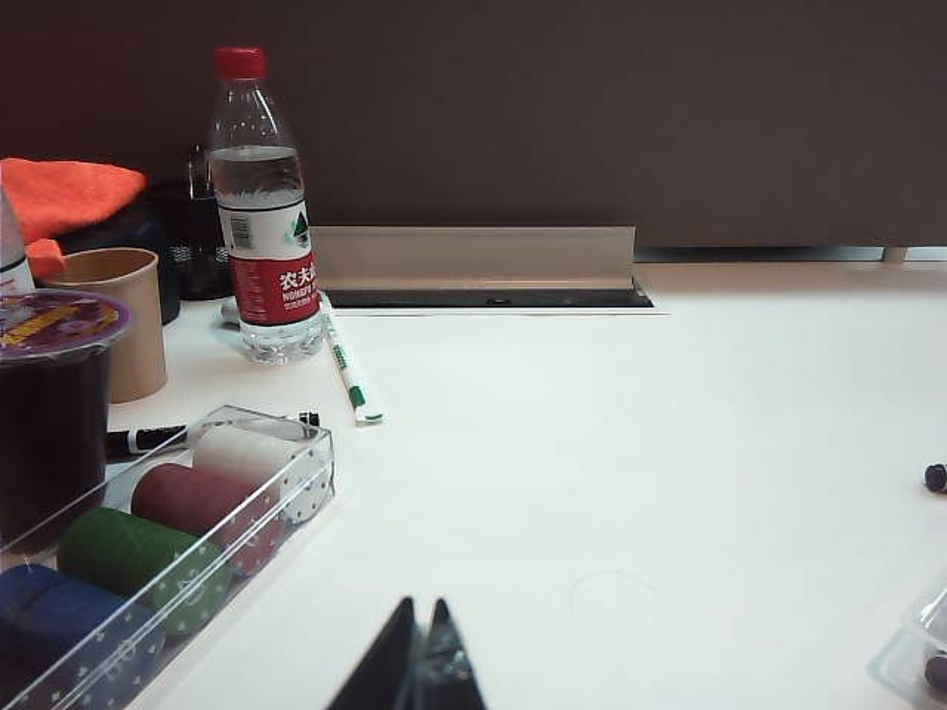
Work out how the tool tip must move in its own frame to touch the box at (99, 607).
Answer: Left: 5.7 inches / down: 5.4 inches / forward: 4.8 inches
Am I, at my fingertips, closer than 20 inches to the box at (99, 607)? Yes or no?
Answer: Yes
